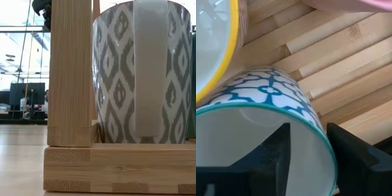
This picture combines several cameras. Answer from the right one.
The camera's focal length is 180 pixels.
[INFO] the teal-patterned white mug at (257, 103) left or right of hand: left
